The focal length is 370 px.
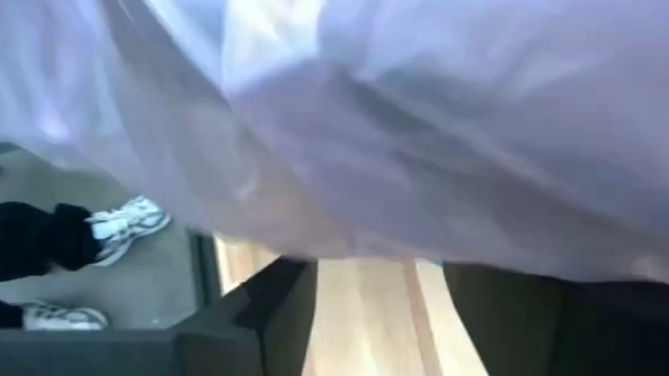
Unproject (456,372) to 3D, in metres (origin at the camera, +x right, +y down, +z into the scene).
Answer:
(0.084, 0.126, 0.244)

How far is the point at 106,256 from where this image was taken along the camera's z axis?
28.8 centimetres

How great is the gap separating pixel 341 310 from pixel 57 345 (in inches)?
9.19

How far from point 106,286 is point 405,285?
0.756 ft

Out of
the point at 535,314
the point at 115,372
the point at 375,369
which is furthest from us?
the point at 375,369

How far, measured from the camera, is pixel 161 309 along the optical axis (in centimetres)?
27.5

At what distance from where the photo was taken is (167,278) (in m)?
0.28

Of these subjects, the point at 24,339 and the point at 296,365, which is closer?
the point at 24,339

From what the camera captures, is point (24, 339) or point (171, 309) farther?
point (171, 309)

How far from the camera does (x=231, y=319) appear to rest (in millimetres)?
63

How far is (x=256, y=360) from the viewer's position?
0.200 feet

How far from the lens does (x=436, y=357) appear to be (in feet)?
0.81

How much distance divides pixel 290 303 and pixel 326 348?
0.644 ft

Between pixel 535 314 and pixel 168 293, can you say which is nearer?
pixel 535 314

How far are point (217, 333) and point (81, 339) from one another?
2.2cm

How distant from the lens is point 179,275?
27.7 cm

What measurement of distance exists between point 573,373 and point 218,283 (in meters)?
0.26

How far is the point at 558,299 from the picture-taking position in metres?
0.06

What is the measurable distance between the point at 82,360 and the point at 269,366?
0.04 metres

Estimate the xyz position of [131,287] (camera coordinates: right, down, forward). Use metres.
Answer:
(-0.156, 0.077, 0.283)

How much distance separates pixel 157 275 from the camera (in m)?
0.28

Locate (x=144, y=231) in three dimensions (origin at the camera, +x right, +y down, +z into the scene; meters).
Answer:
(-0.149, 0.034, 0.288)

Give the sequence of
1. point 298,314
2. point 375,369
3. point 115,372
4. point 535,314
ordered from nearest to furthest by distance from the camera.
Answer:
point 115,372 < point 535,314 < point 298,314 < point 375,369
